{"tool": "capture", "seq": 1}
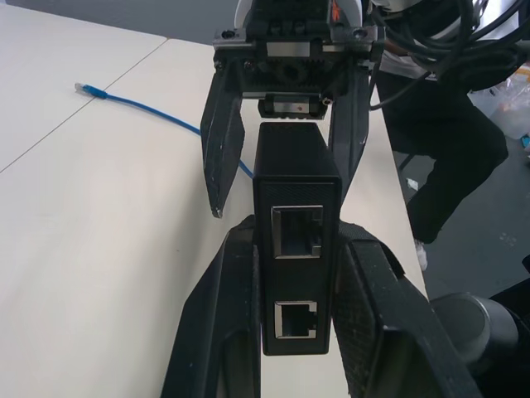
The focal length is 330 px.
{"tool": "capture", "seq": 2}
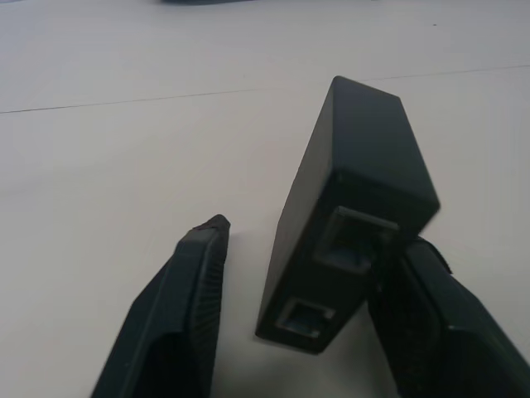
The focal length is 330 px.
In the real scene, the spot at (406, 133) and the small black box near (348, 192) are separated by 1.1 inches, point to point.
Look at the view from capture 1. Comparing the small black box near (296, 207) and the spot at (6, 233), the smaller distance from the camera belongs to the small black box near (296, 207).
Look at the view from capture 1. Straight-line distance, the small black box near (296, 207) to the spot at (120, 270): 7.8 inches.
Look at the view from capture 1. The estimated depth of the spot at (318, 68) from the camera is 5.8 inches.
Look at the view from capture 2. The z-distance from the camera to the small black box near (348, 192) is 2.3 inches.
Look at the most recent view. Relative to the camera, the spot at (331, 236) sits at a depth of 2.5 inches.
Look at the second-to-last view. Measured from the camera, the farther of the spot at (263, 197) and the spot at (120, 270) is the spot at (120, 270).
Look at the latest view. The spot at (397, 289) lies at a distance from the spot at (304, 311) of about 0.8 inches.
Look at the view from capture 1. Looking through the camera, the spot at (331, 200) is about 3.0 inches away.
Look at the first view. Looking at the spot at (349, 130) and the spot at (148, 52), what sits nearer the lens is the spot at (349, 130).
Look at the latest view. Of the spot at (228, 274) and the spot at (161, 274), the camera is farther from the spot at (228, 274).
